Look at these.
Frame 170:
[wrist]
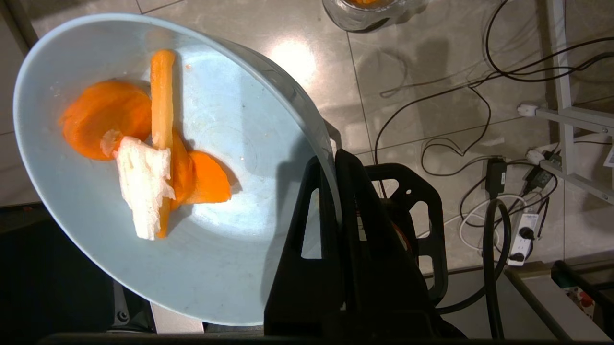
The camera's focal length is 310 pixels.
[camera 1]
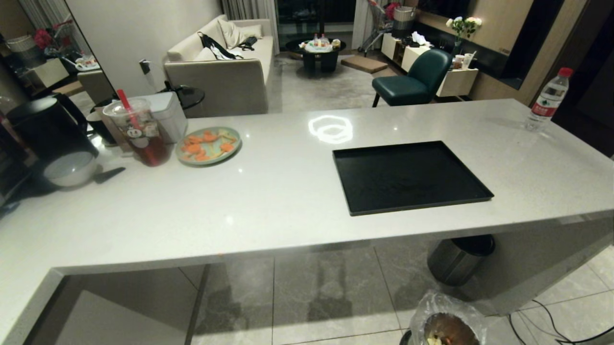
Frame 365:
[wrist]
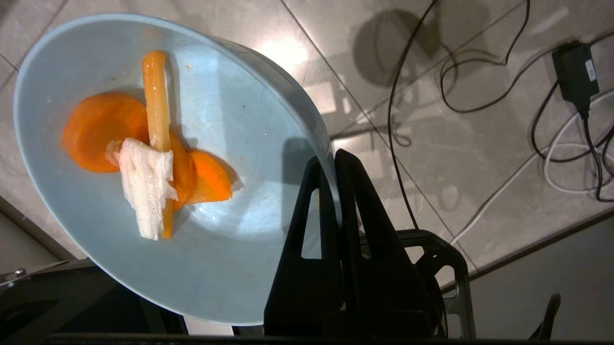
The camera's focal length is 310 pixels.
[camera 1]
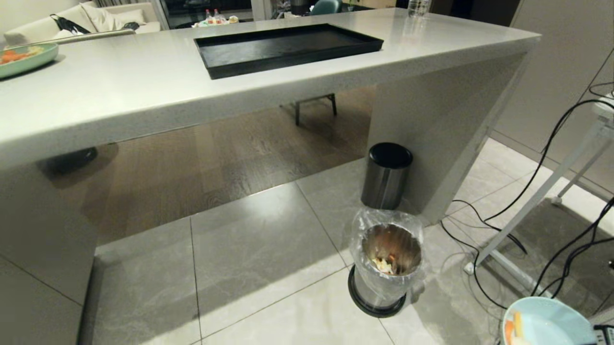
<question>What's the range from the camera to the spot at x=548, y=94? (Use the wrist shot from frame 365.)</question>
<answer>670 mm</answer>
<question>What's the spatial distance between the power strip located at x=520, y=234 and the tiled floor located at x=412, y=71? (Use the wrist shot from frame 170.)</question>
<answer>706 mm</answer>
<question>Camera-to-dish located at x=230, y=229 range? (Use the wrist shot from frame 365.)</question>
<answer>160 mm</answer>
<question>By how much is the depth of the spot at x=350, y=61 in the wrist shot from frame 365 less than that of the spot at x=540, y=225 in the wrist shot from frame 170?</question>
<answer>419 mm</answer>
